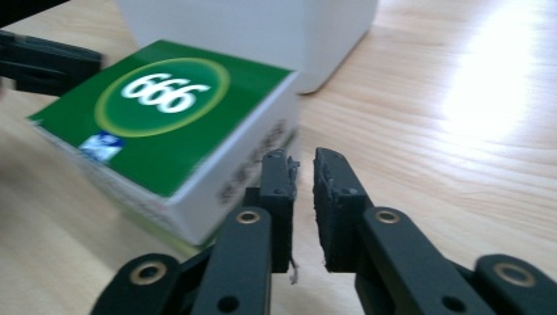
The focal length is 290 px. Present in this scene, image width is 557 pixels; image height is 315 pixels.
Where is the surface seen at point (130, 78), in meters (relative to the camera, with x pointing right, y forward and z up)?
(-0.067, 0.129, 0.036)

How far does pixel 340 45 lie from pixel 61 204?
0.759ft

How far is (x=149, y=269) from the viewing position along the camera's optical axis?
0.058 m

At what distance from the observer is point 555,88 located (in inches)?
8.24

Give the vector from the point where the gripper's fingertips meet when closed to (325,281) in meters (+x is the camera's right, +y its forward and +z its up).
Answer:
(0.013, 0.021, -0.052)

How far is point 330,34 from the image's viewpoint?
0.674 ft

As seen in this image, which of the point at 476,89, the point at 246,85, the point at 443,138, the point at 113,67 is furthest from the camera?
the point at 476,89

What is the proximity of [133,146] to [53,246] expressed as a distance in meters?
0.113

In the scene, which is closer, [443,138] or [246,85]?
[246,85]

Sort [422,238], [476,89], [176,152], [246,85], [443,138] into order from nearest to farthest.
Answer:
[422,238], [176,152], [246,85], [443,138], [476,89]

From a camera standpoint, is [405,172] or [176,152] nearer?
[176,152]

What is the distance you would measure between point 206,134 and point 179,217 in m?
0.029

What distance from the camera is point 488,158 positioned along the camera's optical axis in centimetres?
17.2

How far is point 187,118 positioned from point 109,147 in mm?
28

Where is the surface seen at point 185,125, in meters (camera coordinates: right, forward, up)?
(-0.033, 0.103, 0.011)

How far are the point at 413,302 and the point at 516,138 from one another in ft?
0.625

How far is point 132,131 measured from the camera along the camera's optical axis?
0.104m

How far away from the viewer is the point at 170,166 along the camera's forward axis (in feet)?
0.298

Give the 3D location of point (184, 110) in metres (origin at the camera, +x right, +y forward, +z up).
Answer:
(-0.035, 0.108, 0.018)

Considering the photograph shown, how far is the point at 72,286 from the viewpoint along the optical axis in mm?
143

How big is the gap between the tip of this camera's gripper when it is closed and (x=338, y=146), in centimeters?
8.6

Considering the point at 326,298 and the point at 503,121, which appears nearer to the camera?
the point at 326,298

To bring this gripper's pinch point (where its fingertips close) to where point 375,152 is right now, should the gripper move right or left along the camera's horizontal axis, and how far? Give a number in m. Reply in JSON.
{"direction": "right", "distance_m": 0.054}

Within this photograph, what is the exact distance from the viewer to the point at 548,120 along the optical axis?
0.621 ft

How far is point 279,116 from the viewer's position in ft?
0.398

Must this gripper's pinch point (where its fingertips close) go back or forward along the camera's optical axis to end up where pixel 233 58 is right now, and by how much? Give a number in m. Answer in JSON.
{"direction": "forward", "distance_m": 0.021}

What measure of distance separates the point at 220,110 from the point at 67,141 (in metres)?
0.058
